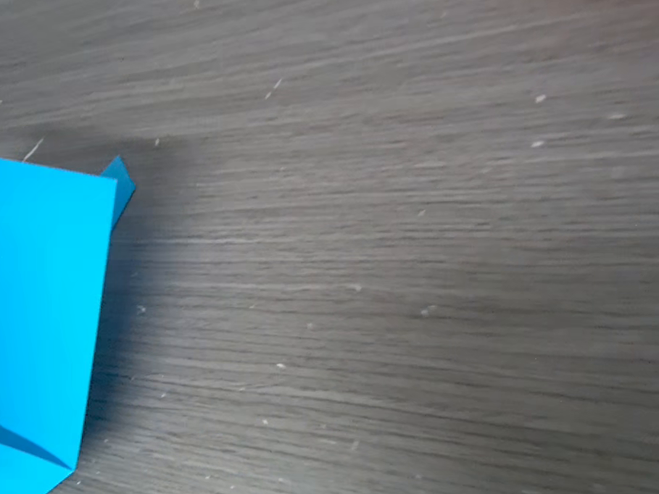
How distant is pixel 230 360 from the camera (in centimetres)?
17.9

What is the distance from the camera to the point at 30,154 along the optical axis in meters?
0.244

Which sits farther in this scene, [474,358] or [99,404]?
[99,404]

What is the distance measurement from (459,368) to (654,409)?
50 mm

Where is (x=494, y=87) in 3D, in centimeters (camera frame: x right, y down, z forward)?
(5.4, -4.9, 17.2)

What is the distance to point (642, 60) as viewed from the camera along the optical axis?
0.524ft

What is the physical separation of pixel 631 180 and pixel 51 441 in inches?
8.56

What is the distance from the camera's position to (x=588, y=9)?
16.9 cm

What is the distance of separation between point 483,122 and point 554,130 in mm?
21

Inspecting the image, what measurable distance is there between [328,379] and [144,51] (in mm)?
170

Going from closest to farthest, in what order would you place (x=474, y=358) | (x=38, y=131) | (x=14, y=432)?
(x=474, y=358) → (x=14, y=432) → (x=38, y=131)

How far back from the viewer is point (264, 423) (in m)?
0.169

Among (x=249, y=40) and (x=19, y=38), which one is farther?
(x=19, y=38)

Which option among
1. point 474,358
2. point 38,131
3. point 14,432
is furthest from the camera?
point 38,131

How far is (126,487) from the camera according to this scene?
18.0cm

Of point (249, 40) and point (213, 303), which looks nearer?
point (213, 303)

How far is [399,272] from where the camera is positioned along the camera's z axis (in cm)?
16.7

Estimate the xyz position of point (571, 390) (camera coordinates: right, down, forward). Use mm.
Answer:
(68, 39, 142)

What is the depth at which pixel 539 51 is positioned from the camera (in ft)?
0.559

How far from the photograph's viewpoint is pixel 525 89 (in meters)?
0.169

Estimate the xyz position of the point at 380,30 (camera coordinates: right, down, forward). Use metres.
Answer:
(0.018, -0.075, 0.192)

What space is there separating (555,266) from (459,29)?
85 millimetres

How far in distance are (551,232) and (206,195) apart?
0.128 meters
